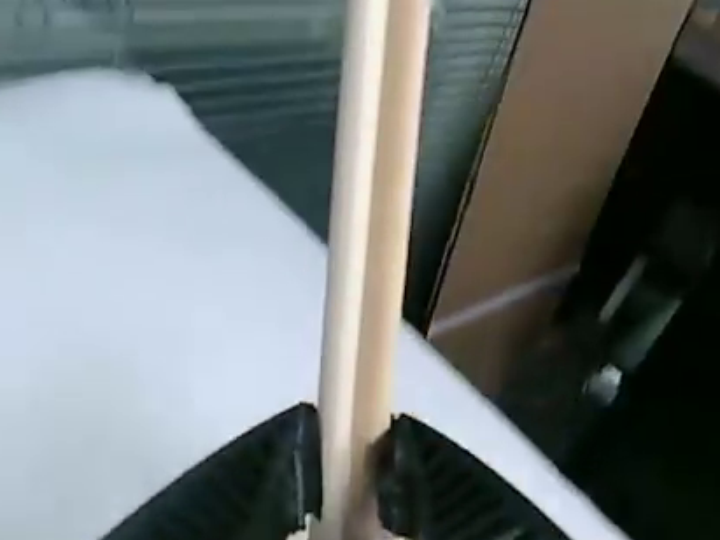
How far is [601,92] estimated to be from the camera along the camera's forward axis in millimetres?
1483

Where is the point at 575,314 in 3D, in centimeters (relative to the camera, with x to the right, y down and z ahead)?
(57.3, 11.9, 208.0)

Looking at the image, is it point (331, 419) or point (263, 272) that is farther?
point (263, 272)

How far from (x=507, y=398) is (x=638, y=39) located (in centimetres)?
81.7

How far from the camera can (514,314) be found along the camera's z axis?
1.770m

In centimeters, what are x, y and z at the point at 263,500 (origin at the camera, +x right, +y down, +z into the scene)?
(-1.3, 3.2, 10.8)

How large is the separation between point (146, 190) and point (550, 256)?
1.255 meters

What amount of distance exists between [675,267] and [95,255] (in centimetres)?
164.2

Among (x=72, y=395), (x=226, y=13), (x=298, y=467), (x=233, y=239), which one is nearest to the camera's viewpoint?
(x=298, y=467)

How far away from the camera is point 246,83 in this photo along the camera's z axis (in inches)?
37.11

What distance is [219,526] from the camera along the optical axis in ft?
0.334

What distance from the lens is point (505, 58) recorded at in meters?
1.276

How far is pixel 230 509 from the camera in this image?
106 millimetres

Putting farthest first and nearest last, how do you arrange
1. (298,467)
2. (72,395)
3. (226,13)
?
(226,13), (72,395), (298,467)

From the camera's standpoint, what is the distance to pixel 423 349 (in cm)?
58.5

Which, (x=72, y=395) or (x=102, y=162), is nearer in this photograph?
(x=72, y=395)

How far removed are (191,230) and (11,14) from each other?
26.6 centimetres

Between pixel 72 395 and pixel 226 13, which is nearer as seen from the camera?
pixel 72 395

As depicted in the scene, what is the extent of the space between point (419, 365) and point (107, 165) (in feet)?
0.987

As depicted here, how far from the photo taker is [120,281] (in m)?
0.549

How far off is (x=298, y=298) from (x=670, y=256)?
5.055 feet

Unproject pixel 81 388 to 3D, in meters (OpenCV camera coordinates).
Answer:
(-0.164, 0.070, 0.470)

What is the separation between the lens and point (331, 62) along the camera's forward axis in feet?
3.374
